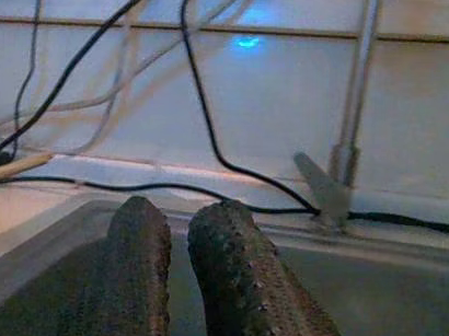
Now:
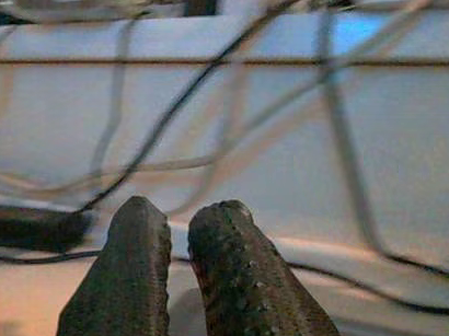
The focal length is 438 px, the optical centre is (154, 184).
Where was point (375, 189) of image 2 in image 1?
[227, 125]
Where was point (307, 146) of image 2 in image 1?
[179, 91]
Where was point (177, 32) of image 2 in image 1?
out of view
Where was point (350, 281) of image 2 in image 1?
[211, 194]
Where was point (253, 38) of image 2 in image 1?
[139, 7]
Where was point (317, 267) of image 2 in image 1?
[188, 185]
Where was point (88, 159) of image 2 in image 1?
[9, 103]
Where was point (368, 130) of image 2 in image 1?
[221, 80]
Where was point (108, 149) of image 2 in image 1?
[26, 94]
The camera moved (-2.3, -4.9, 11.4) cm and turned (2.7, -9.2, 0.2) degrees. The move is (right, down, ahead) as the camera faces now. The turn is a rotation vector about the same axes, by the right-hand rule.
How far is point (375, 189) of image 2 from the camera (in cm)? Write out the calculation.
Same point in image 1: (227, 125)
Lens distortion: small
With the camera's turn undone = (227, 125) rotated by (-2.7, 9.2, -0.2) degrees = (301, 144)
Parallax in x = 301 - 375 = -74 px
Pixels from centre = 301 - 154 = 147 px
Depth = (focal length * move right - pixels from centre * move ahead) / parallax = (438 * (-2.3) - 147 * 11.4) / (-74) = (-1007.4 - 1675.8) / (-74) = -2683.2 / (-74) = 36.3 cm
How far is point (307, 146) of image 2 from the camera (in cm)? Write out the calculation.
Same point in image 1: (179, 91)
Lens distortion: small
With the camera's turn undone = (179, 91) rotated by (-2.7, 9.2, -0.2) degrees = (250, 110)
Parallax in x = 250 - 307 = -57 px
Pixels from centre = 250 - 154 = 96 px
Depth = (focal length * move right - pixels from centre * move ahead) / parallax = (438 * (-2.3) - 96 * 11.4) / (-57) = (-1007.4 - 1094.4) / (-57) = -2101.8 / (-57) = 36.9 cm
